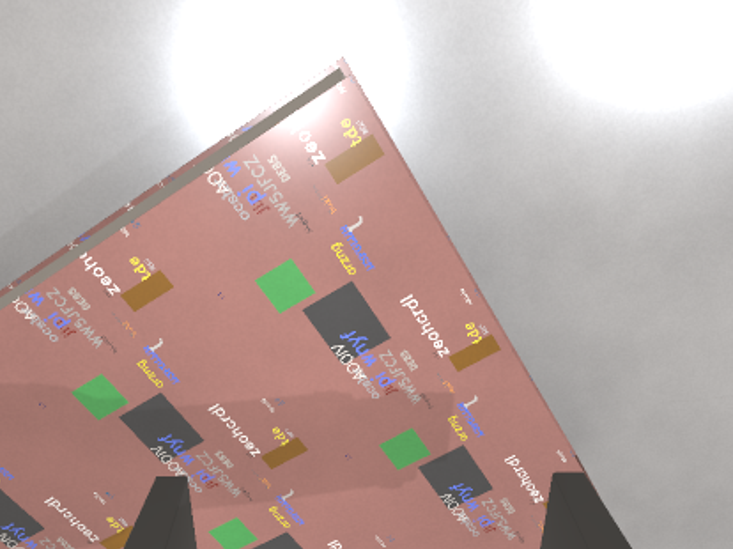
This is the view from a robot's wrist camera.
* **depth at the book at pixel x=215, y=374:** 6 inches
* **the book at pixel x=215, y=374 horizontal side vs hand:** Left
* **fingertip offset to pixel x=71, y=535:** Left: 3 inches; down: 1 inch; forward: 1 inch
